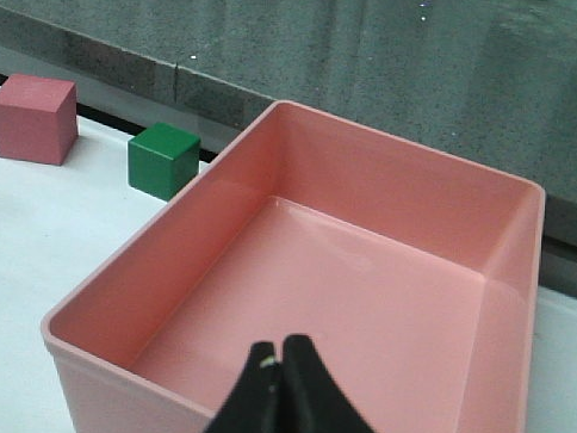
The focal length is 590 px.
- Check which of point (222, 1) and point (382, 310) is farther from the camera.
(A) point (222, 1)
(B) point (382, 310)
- A
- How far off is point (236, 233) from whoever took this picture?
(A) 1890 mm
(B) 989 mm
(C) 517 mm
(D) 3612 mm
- C
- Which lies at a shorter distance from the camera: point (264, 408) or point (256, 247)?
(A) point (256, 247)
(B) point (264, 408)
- B
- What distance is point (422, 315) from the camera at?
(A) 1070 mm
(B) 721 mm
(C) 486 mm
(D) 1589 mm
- C
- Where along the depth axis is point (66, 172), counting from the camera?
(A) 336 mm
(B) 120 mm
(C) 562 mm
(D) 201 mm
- C
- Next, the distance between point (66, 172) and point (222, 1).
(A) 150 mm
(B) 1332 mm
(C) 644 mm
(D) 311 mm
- D
